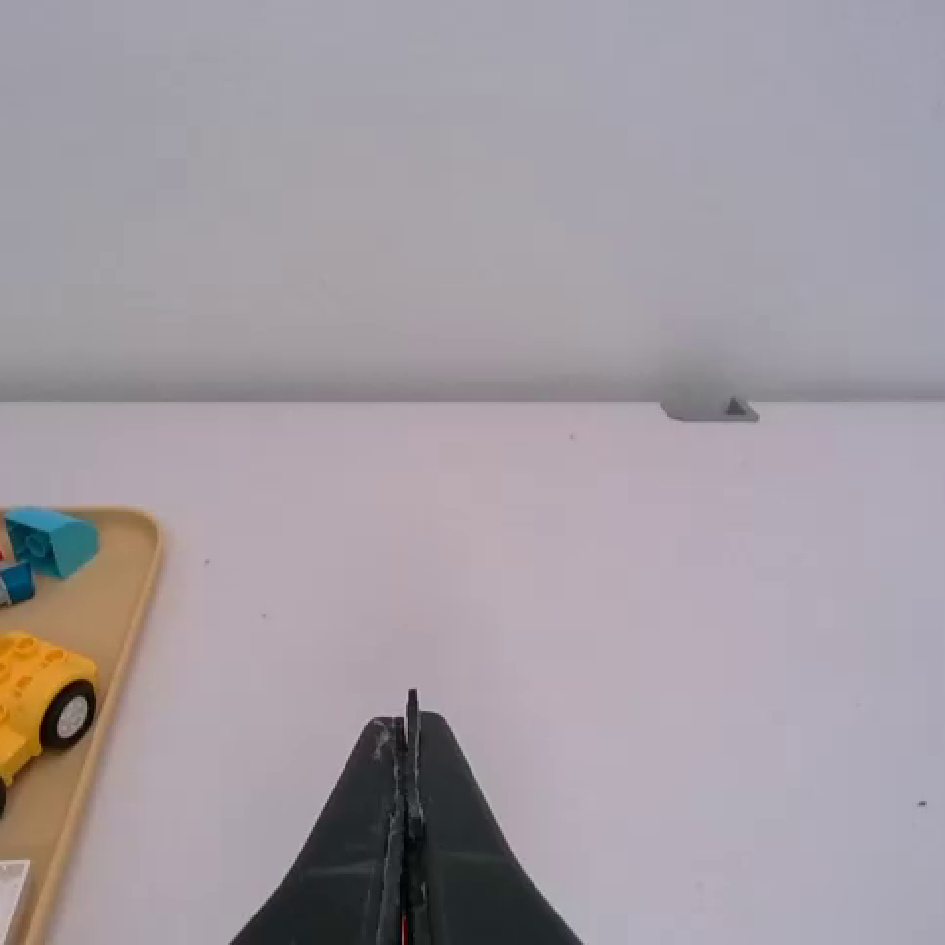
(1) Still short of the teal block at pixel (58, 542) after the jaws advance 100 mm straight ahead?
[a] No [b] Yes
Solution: [b]
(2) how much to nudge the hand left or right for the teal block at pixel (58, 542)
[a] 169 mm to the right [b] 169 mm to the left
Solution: [b]
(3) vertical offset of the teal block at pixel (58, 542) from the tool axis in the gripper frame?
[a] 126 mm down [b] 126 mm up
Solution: [a]
